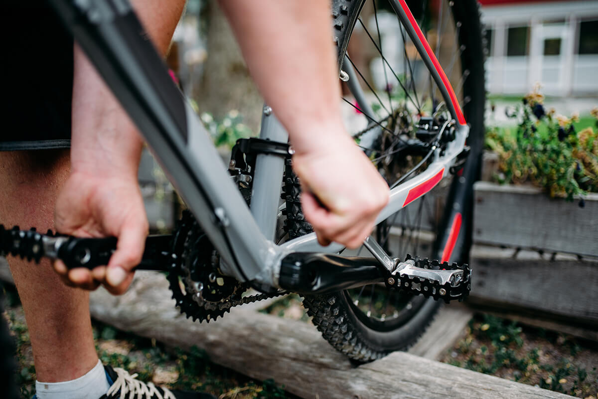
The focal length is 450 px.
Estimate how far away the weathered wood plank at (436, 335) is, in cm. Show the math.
Opposite edges: (463, 305), (423, 357)
Actual span ≈ 21.1 cm
Span in pixels = √((463 − 423)² + (357 − 305)²) = 66 px
Depth = focal length × actual span ÷ span in pixels = 450 × 21.1 ÷ 66 = 143.9 cm
